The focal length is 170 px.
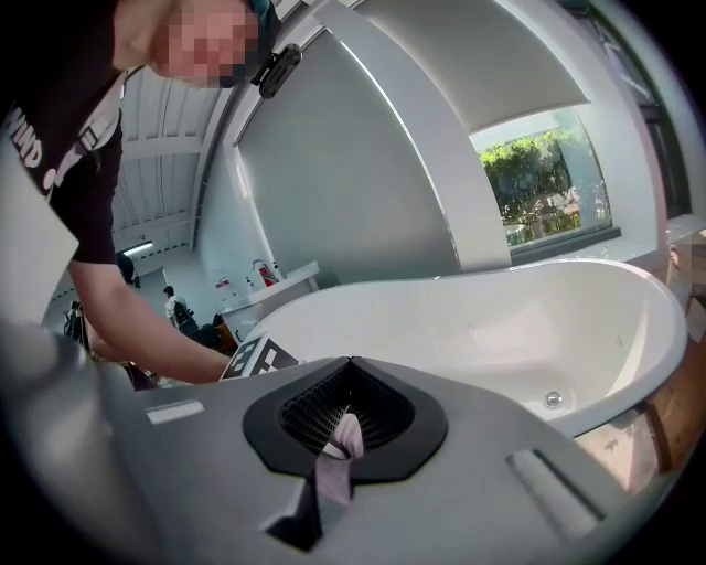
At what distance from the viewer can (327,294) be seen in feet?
2.725

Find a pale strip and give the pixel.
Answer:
(337, 458)

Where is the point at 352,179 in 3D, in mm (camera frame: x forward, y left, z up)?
(889, 8, 563)

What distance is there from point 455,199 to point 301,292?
919 millimetres

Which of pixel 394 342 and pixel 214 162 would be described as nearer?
pixel 394 342

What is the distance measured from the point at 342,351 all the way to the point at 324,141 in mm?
1225

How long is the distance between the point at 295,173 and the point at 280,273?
75.7 centimetres

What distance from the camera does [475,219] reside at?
1.721 ft

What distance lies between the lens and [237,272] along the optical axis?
1879 mm

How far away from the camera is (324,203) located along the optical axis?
104.3cm

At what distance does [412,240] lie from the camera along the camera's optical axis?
2.751 feet

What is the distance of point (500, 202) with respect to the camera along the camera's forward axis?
673 millimetres

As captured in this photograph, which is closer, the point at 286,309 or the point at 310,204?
the point at 286,309

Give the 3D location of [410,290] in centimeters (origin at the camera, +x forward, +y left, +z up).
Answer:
(70.7, -24.9, -6.3)

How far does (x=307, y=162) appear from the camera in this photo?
0.999 m

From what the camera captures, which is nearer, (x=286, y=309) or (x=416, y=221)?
(x=286, y=309)

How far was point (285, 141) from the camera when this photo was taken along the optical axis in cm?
102.9

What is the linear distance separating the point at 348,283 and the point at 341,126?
3.309ft
